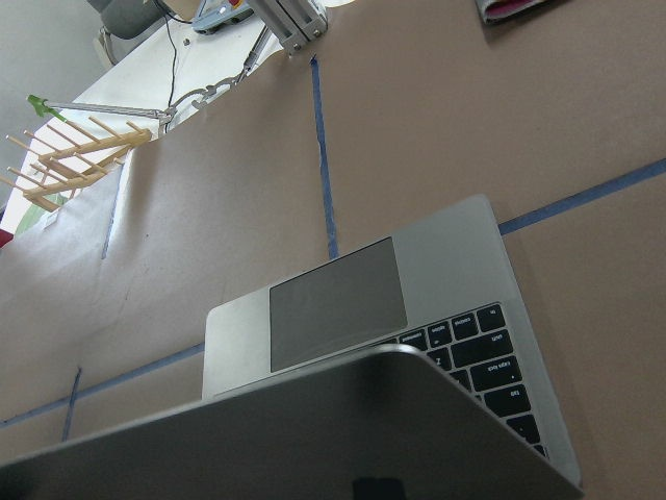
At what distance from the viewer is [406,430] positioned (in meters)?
0.135

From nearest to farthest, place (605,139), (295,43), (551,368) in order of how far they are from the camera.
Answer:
(551,368) → (605,139) → (295,43)

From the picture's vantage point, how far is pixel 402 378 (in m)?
0.114

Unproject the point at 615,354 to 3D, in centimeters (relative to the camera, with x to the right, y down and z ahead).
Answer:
(16.8, 6.3, 28.7)

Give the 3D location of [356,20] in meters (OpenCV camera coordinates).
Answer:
(0.028, -0.287, 0.605)

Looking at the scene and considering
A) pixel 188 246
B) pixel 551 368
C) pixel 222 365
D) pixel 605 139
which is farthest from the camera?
pixel 188 246

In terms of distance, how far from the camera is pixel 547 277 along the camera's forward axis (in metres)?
0.330

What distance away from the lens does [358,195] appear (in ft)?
1.538

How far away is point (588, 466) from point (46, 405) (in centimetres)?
63.6

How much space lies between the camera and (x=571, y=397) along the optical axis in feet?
0.951

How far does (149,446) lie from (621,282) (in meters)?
0.287

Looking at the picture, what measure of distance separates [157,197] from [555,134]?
538 mm

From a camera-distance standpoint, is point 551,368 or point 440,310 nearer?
point 551,368

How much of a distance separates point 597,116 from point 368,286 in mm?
219

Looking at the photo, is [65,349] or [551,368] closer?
[551,368]

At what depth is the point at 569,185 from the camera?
13.78 inches

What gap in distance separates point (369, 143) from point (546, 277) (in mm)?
234

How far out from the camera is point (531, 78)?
41.2 cm

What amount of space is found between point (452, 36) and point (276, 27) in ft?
0.799

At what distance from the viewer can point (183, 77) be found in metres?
1.060

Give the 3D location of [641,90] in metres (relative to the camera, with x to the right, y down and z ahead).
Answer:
(0.225, -0.116, 0.350)

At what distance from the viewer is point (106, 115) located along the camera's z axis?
115.4 cm

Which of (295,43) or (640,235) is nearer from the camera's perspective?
(640,235)
